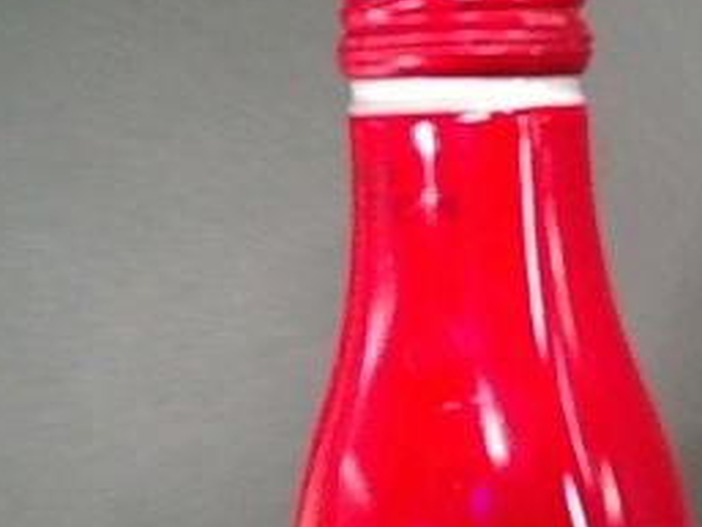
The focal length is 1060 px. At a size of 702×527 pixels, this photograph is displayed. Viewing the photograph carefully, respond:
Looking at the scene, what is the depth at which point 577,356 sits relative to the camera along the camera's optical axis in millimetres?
110

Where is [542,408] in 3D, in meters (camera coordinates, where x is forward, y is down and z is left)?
(0.108, 0.015, -0.020)

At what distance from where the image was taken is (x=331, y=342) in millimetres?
224

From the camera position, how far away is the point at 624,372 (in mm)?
114

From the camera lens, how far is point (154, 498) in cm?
23.7

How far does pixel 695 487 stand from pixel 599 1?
0.321 ft

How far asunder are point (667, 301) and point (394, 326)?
10.4 cm

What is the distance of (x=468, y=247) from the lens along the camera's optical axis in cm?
11.0

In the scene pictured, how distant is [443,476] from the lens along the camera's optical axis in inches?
4.29

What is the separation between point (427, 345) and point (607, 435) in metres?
0.022

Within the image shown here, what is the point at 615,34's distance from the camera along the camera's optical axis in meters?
0.201

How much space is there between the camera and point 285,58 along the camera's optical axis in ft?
0.727

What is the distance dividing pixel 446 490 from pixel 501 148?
0.118ft

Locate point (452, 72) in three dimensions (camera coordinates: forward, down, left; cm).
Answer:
(10.9, -1.9, -1.1)

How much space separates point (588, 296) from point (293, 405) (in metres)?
0.123

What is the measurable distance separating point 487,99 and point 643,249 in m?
0.102

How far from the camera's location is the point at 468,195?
10.9cm

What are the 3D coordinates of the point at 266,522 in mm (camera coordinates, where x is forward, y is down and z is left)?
(231, 56, 18)
